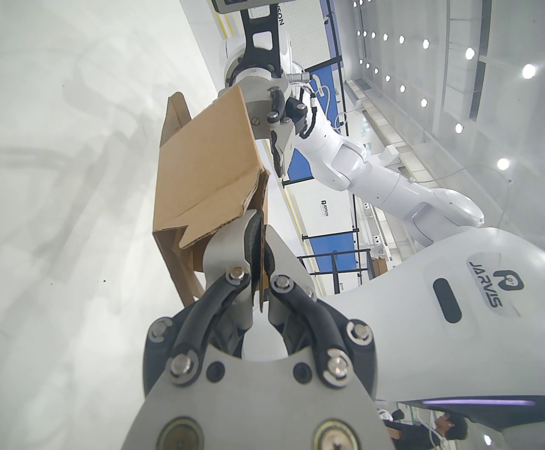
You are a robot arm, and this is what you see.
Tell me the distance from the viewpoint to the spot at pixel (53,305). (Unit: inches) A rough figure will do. around 7in
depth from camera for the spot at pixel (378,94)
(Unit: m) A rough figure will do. around 5.53m
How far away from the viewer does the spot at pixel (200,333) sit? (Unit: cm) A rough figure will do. around 7cm
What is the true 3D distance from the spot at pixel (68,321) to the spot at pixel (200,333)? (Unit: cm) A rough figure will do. around 22cm
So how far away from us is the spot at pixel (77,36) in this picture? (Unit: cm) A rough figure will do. around 22cm
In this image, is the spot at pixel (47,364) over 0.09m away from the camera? yes
